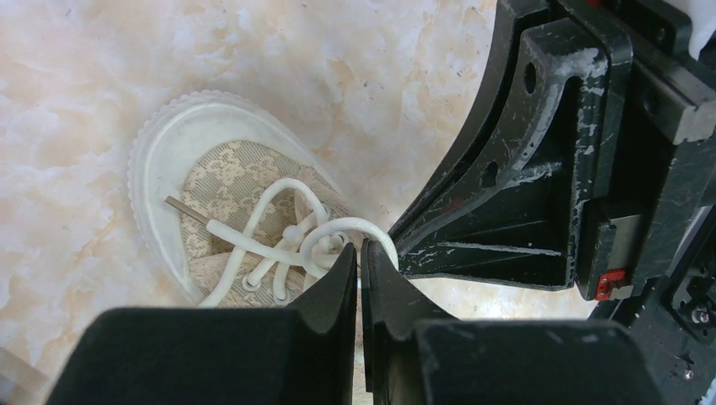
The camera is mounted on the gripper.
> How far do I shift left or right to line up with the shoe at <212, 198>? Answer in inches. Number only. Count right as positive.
-2.7
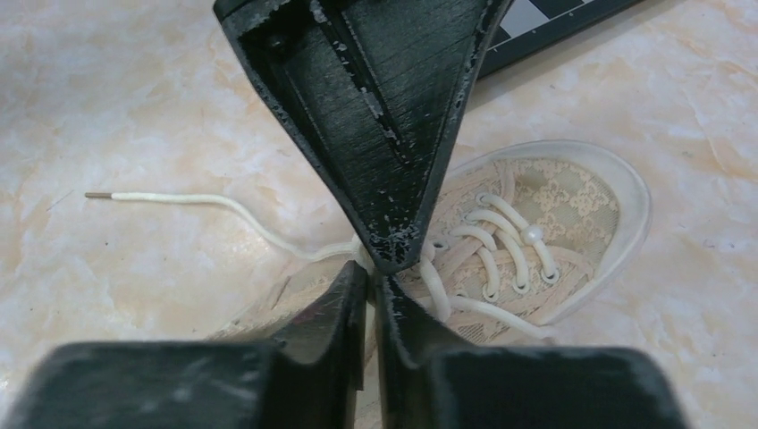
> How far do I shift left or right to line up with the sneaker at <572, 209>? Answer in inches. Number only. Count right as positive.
4.0
